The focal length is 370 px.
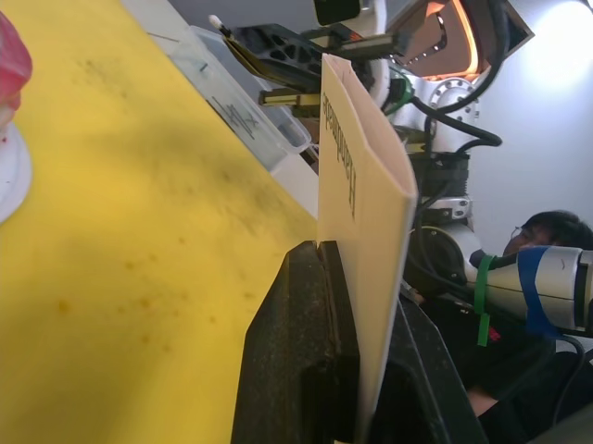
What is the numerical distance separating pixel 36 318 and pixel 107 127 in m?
0.16

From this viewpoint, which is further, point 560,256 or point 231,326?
point 560,256

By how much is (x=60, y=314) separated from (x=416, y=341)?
0.512 ft

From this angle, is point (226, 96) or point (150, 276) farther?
point (226, 96)

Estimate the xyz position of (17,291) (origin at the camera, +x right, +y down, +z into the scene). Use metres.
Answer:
(-0.115, 0.030, 0.151)

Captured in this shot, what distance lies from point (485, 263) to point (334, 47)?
0.24 m

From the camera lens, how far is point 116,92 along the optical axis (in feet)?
0.96

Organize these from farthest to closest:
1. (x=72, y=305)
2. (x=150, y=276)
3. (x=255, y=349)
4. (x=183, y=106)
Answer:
(x=183, y=106) > (x=150, y=276) > (x=72, y=305) > (x=255, y=349)

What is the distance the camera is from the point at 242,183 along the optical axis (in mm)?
369

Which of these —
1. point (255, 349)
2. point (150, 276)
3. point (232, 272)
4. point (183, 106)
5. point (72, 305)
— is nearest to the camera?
point (255, 349)

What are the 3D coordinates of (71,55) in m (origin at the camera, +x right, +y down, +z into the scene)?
(-0.171, -0.127, 0.279)

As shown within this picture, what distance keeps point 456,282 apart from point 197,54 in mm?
378

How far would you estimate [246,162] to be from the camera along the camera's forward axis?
0.41m

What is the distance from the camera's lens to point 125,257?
204mm

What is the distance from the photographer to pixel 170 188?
27.4cm

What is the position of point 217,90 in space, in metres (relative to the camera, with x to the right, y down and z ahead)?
(-0.093, -0.156, 0.437)

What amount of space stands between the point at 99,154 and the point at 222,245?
104mm

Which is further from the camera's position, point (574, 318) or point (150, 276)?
point (574, 318)

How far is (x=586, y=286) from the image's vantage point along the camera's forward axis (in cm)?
27.8

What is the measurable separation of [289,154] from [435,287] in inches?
9.12

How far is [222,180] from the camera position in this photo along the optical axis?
13.35 inches

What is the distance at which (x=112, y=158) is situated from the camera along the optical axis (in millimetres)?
244

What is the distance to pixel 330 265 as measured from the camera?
0.233ft
